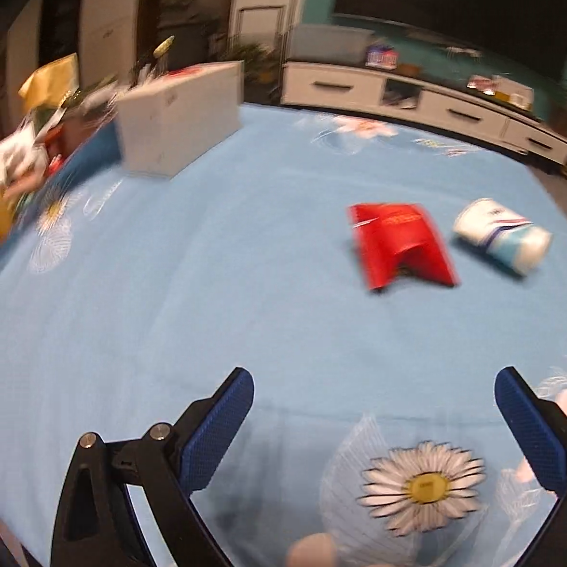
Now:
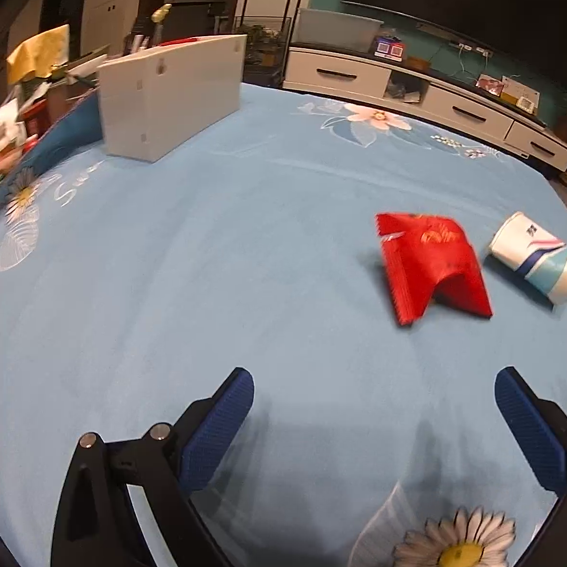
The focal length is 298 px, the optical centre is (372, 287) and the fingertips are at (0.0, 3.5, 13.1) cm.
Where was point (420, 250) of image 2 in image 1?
[383, 231]
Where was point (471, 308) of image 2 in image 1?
[435, 278]
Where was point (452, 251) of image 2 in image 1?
[411, 229]
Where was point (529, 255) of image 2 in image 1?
[489, 232]
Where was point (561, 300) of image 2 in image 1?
[527, 270]
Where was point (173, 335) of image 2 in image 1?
[190, 316]
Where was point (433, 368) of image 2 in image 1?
[400, 327]
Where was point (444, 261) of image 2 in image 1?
[403, 237]
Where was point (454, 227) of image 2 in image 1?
[415, 210]
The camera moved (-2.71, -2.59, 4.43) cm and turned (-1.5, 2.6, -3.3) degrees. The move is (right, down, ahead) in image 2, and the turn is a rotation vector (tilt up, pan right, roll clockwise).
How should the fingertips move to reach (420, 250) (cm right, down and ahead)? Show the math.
In image 1: (383, 231)
Lens distortion: small
Corrected for the turn = (383, 231) rotated by (1.5, -2.6, 3.3) degrees = (373, 223)
Parallax in x = 373 - 420 = -47 px
Pixels from centre = 373 - 372 = 1 px
Depth = (focal length * move right - pixels from centre * move ahead) / parallax = (298 * (-2.71) - 1 * 4.43) / (-47) = (-807.58 - 4.43) / (-47) = -812.01 / (-47) = 17.3 cm
Right of the camera = (x - centre x) * depth / focal length = (420 - 372) * 17.3 / 298 = 2.8 cm
Down from the camera = (y - centre y) * depth / focal length = (250 - 287) * 17.3 / 298 = -2.1 cm
Offset = (right, down, depth) - fingertips = (2.8, -2.1, 17.3) - (0.0, 3.5, 13.1) = (2.8, -5.6, 4.2) cm
Is that point where the fingertips would close? no
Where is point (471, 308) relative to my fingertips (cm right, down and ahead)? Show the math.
In image 1: (435, 278)
Lens distortion: small
Corrected for the turn = (435, 278) rotated by (1.5, -2.6, 3.3) degrees = (422, 274)
Parallax in x = 422 - 471 = -49 px
Pixels from centre = 422 - 372 = 50 px
Depth = (focal length * move right - pixels from centre * move ahead) / parallax = (298 * (-2.71) - 50 * 4.43) / (-49) = (-807.58 - 221.5) / (-49) = -1029.08 / (-49) = 21.0 cm
Right of the camera: about 7.2 cm
Down from the camera: about 1.5 cm
Offset = (right, down, depth) - fingertips = (7.2, 1.5, 21.0) - (0.0, 3.5, 13.1) = (7.2, -2.0, 7.9) cm
Is that point where the fingertips would close? no
